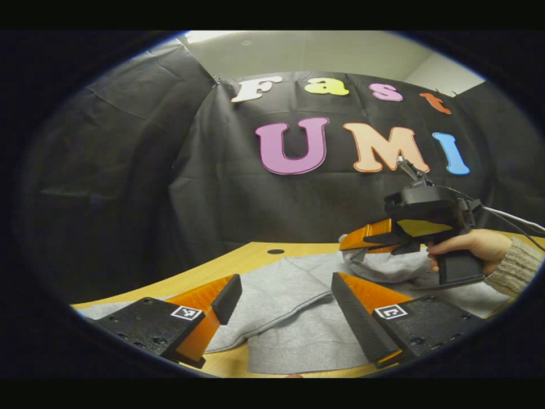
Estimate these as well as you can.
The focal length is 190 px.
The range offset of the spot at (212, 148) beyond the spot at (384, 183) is 0.114 m.
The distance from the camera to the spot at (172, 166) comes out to 0.654 m.
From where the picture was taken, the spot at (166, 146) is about 0.597 m away.
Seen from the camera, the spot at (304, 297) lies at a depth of 0.189 m.
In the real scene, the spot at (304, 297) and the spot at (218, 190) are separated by 0.610 m, point to point.
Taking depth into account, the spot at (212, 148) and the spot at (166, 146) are 0.201 m apart.
